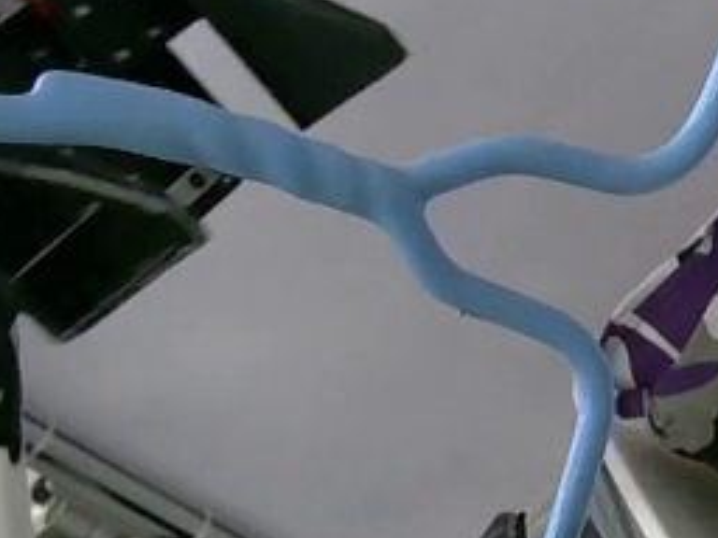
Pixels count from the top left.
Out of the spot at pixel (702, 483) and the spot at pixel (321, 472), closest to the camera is the spot at pixel (702, 483).
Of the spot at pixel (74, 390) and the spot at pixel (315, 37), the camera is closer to the spot at pixel (315, 37).
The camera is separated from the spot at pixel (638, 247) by 80.1 centimeters.
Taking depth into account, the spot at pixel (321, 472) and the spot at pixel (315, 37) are 57.6 centimeters apart.
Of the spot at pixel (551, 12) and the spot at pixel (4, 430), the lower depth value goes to the spot at pixel (4, 430).
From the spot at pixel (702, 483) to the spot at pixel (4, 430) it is 36.3 centimeters.
